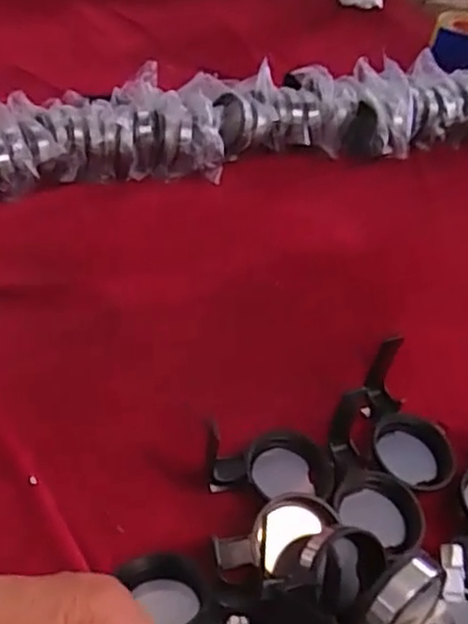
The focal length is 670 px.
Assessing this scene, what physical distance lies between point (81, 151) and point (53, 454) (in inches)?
14.67

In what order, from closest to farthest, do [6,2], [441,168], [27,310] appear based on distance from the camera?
[27,310], [441,168], [6,2]

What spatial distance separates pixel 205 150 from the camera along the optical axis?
2.628 ft

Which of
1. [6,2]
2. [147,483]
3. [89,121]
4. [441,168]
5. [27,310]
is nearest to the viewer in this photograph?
[147,483]

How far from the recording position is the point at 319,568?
0.450 m

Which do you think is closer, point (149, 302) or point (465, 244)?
point (149, 302)

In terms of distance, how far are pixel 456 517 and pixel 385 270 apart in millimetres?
278

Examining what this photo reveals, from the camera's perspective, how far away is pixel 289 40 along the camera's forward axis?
48.55 inches

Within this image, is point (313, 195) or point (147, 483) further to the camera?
point (313, 195)

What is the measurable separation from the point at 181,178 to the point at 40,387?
0.340 m

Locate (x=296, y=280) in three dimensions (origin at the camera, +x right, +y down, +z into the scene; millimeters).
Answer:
(64, -32, 706)

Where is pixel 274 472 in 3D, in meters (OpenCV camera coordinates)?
(0.033, 0.135, 0.560)

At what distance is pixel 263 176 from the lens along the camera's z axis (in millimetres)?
804

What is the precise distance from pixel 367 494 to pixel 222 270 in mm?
275

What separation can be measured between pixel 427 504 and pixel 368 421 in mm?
85

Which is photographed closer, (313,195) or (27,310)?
(27,310)

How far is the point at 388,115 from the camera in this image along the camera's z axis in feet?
2.879

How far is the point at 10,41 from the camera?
39.28 inches

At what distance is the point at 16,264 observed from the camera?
678 millimetres

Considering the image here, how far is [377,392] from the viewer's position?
59.9cm

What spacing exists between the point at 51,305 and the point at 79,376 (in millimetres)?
85

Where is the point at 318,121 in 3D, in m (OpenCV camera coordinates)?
(0.109, -0.246, 0.882)

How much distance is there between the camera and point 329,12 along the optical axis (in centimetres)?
127.8
